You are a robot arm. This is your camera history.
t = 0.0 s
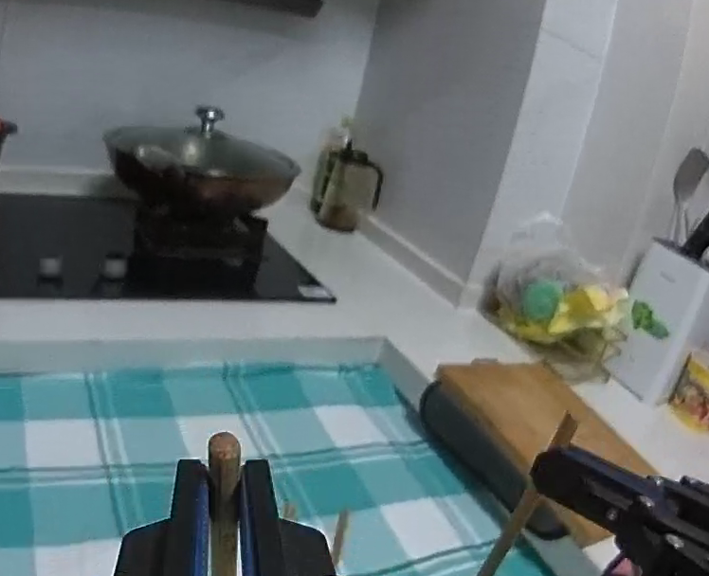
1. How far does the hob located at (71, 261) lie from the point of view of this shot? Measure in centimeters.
76.3 centimeters.
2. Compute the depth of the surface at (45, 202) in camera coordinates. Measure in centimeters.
95.4 centimeters.
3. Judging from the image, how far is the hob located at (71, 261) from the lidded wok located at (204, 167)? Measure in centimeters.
23.5 centimeters.
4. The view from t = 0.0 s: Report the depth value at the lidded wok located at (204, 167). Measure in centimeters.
79.8 centimeters.
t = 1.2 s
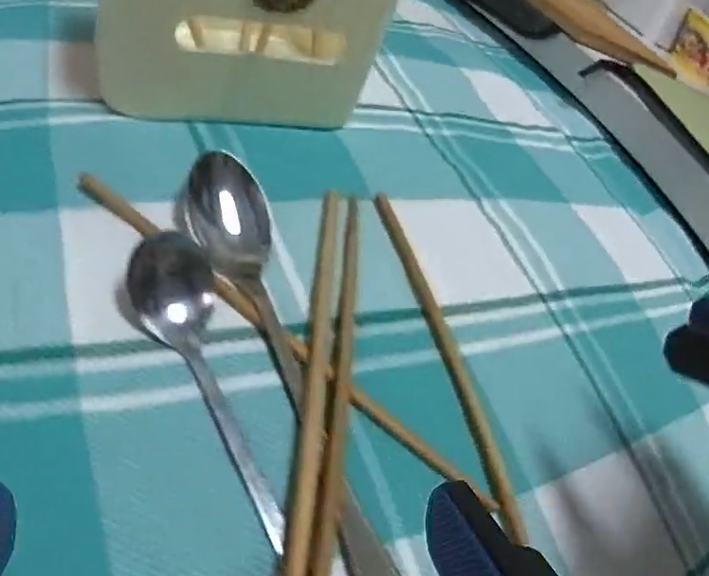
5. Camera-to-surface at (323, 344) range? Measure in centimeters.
22.9 centimeters.
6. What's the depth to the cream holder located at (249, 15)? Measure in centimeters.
27.3 centimeters.
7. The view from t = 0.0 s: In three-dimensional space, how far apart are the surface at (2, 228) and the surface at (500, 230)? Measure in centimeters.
82.9 centimeters.
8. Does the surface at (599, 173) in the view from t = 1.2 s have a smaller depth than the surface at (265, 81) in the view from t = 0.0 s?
Yes.
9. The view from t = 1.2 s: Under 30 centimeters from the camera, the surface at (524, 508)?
Yes.
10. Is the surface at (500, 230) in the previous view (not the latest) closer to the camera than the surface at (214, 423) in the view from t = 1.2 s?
No.
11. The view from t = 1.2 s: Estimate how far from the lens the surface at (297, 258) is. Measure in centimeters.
27.1 centimeters.
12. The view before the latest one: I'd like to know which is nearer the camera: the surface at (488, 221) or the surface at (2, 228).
The surface at (2, 228).
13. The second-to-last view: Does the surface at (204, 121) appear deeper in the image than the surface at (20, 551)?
Yes.
